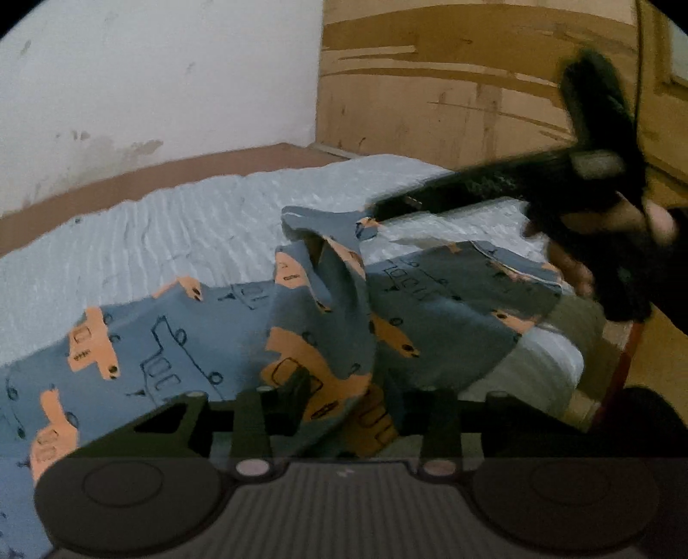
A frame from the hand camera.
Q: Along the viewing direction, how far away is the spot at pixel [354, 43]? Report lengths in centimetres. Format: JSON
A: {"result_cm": 102.9}
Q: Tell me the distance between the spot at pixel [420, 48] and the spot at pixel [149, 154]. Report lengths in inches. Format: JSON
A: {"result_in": 44.4}
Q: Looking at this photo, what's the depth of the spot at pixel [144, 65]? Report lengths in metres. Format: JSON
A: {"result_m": 0.830}
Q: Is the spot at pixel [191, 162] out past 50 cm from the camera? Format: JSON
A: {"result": true}
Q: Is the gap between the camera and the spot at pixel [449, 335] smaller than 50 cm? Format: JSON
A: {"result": true}
